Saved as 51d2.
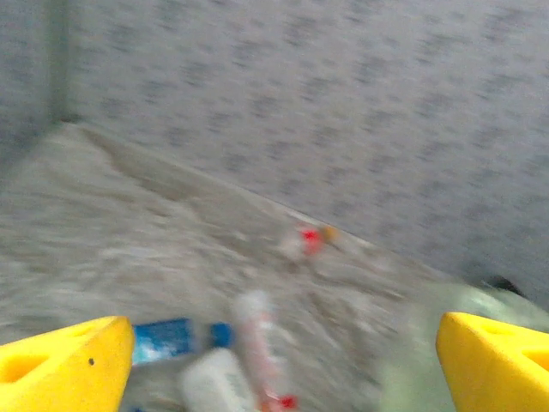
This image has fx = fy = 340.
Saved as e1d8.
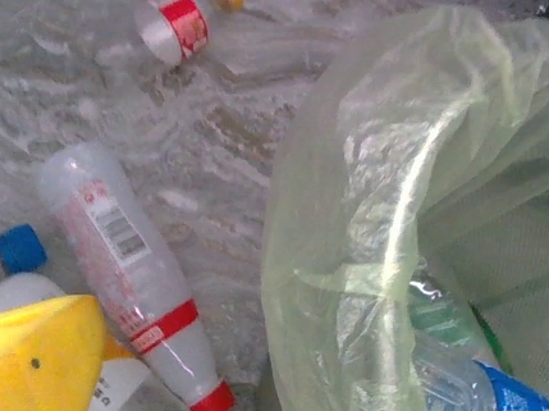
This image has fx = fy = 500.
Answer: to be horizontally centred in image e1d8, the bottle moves right.
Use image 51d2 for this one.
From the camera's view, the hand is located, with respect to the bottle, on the right.
